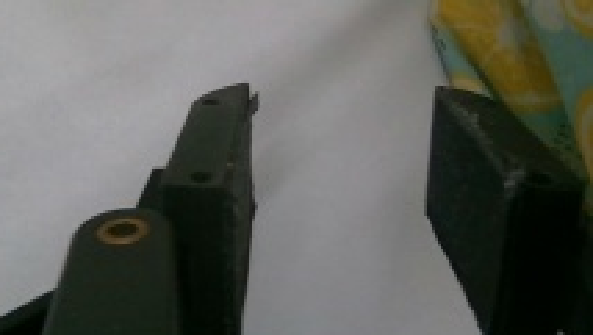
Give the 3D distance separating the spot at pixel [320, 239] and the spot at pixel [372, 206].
~0.017 metres

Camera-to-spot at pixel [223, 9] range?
0.151 metres from the camera.

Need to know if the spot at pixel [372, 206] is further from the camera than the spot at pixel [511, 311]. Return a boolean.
True

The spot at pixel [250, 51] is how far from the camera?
Its depth is about 0.151 metres.

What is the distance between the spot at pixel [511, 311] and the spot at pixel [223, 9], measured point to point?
Roughly 0.103 metres in a straight line.

